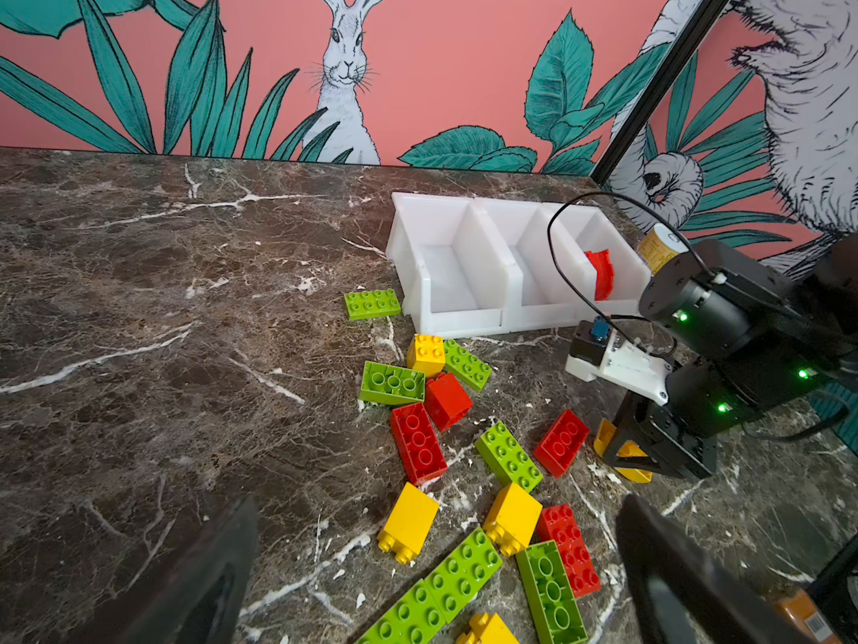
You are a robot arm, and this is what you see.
1. After a horizontal mirror of the image, is the yellow lego at (404, 533) found to the right or left of the green brick at (547, 585)?
a. right
b. left
a
2. Taking image rows numbered from the top, is the row of the yellow brick at (426, 358) minus the row of the green brick at (547, 585) positive or negative?
a. negative
b. positive
a
3. Pushing the green brick at (547, 585) away from the yellow lego at (404, 533): left or right, camera view?
a. right
b. left
a
